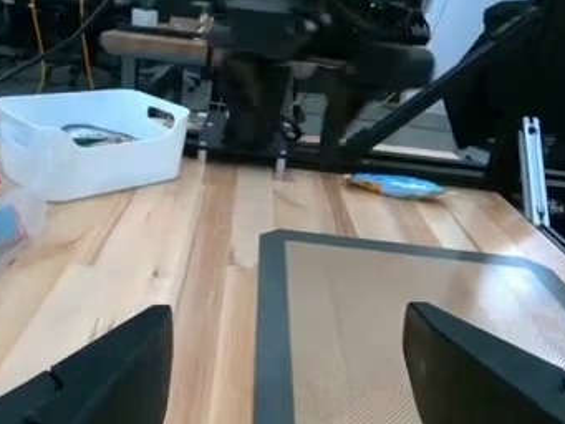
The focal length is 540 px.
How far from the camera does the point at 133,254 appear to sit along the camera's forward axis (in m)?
0.472

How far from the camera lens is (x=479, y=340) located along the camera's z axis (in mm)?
88

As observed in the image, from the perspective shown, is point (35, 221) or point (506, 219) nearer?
point (35, 221)

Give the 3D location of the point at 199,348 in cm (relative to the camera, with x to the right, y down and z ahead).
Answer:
(-5.8, 9.5, 36.6)

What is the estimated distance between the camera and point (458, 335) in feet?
0.292

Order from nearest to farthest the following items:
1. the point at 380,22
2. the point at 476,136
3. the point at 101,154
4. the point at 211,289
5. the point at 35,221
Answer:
the point at 380,22 → the point at 211,289 → the point at 35,221 → the point at 101,154 → the point at 476,136

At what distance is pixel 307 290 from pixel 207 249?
0.344 ft

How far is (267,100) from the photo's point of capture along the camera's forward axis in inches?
17.78

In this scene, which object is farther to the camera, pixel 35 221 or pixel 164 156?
pixel 164 156

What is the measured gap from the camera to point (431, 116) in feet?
2.783

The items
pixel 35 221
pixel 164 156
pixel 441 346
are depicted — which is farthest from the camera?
pixel 164 156

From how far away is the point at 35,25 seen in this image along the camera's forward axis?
405.7cm

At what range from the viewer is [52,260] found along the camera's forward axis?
0.439m

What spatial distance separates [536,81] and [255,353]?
1.821 feet

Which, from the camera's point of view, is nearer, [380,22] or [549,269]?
[380,22]

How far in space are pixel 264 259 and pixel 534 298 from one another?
24.9 centimetres

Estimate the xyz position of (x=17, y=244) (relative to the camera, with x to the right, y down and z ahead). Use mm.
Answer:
(-230, 28, 448)

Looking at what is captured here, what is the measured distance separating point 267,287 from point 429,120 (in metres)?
0.505

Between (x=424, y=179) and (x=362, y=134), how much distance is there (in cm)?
11.2

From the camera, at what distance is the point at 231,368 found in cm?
35.3

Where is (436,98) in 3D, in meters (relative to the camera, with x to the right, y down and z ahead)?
(0.199, -0.147, 0.721)

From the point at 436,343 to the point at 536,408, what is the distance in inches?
1.00

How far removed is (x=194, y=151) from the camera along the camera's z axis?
746 millimetres
